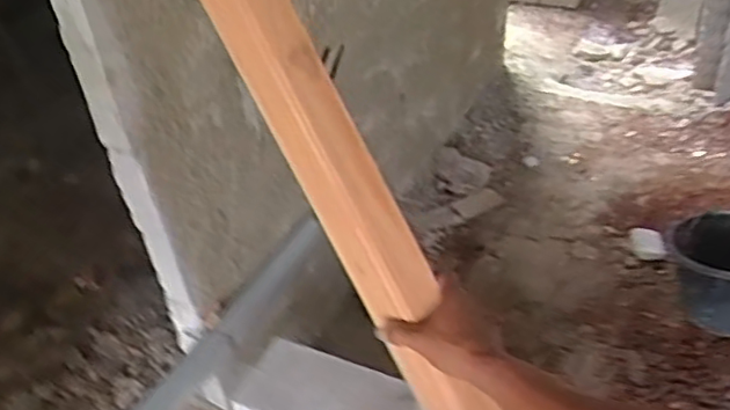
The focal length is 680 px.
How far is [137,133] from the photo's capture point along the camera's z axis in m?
1.182

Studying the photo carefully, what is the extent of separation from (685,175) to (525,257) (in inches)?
24.89

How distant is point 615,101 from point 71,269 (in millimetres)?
2149

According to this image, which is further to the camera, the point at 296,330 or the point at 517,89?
the point at 517,89

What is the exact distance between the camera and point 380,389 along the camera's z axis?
4.926 feet

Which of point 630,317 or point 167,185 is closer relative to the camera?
point 167,185

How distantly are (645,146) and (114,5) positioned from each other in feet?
6.483

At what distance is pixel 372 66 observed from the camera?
1.908 meters

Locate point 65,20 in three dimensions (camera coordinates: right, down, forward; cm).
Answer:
(-47.6, -29.4, 106.4)

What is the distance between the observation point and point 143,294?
2025mm

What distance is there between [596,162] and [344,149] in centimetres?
194.0

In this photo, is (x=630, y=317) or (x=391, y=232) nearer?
(x=391, y=232)

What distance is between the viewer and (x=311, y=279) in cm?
186.3

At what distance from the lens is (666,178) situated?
2.196 meters

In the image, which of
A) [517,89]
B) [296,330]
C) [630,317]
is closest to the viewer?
[630,317]

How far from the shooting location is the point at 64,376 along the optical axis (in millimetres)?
1872

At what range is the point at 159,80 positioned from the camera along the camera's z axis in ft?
3.988

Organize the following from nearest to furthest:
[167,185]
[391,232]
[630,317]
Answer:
[391,232], [167,185], [630,317]

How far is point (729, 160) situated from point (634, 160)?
29.1cm

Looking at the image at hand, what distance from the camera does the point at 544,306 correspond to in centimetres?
186.8

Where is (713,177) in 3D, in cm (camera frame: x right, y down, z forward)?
(110.6, -8.7, 218.9)

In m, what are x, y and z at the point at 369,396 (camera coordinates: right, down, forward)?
(0.008, 0.414, 1.489)

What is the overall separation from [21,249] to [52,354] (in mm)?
573
